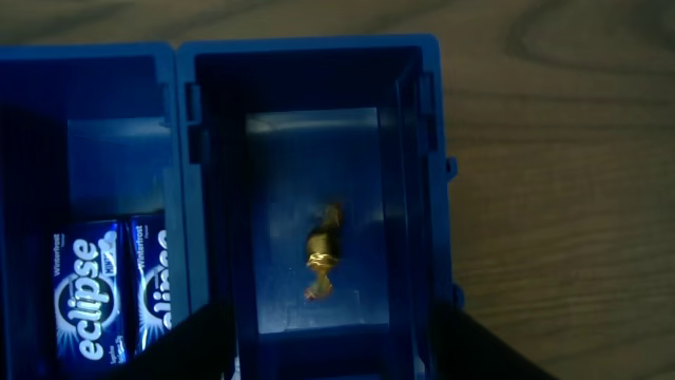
[INFO] measured fingertip distance to the gold candy near [324, 250]: 9.8 cm
